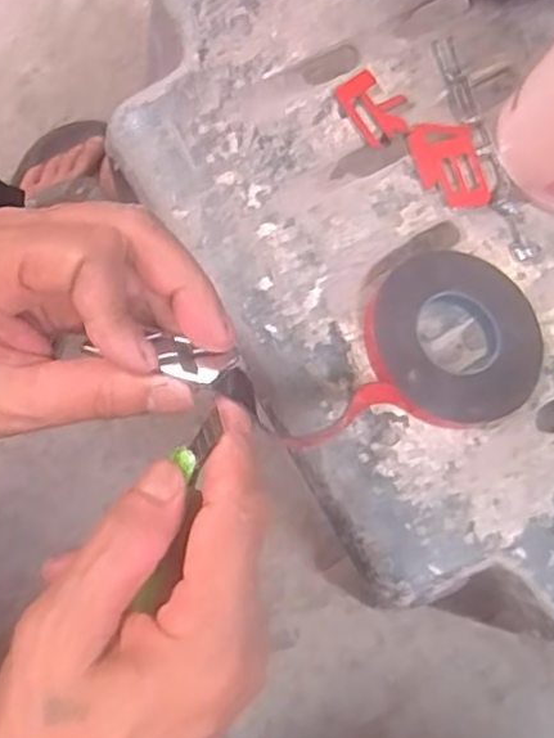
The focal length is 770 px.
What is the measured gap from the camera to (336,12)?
14.82 inches

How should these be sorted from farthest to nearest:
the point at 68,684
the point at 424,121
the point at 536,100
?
the point at 424,121 > the point at 536,100 > the point at 68,684

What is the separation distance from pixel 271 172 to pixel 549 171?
132 millimetres

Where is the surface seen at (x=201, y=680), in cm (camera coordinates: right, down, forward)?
(-2.2, 8.7, 23.5)

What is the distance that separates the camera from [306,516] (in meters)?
0.747

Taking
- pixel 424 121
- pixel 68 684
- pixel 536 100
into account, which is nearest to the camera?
pixel 68 684

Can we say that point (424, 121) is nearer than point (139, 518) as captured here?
No

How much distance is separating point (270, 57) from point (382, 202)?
9.2 cm

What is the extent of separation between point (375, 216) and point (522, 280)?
3.19 inches

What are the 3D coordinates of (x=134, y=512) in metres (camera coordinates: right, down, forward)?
(-0.046, 0.045, 0.259)

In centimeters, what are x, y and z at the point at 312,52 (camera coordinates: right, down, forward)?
(1.8, -16.1, 37.5)

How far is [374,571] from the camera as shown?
0.358 metres

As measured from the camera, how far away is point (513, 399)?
0.358m

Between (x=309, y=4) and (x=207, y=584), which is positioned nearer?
(x=207, y=584)

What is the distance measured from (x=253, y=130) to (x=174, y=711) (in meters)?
0.250

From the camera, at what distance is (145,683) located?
233 millimetres

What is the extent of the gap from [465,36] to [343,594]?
1.687 ft

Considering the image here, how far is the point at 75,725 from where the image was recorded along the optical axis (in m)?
0.231

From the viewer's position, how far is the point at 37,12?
0.748 meters

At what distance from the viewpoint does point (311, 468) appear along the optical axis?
360mm

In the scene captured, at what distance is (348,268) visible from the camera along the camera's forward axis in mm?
374

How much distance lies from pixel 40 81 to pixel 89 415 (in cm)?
59.8

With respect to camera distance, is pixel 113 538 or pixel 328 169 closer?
pixel 113 538
